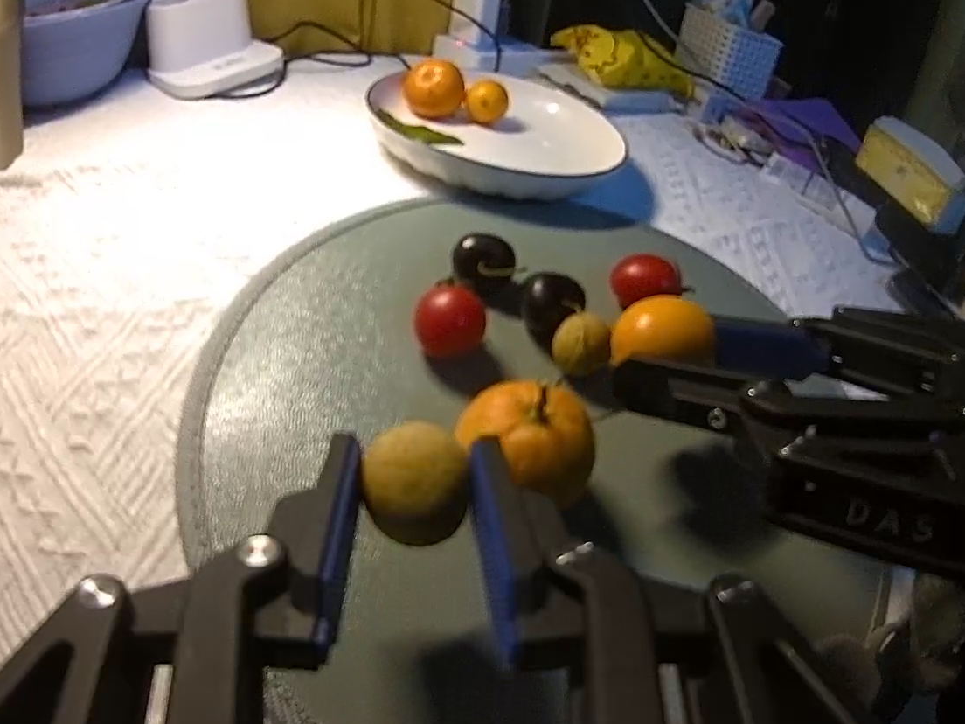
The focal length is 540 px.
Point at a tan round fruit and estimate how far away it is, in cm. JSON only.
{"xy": [413, 463], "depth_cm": 11.0}
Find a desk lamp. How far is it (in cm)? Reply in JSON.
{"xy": [204, 49], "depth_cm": 38.1}
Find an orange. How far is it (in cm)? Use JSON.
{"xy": [539, 424], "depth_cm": 14.2}
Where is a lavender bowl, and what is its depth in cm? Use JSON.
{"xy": [78, 33], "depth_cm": 28.4}
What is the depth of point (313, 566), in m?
0.073
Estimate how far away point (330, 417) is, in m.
0.180
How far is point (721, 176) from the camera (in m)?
0.394
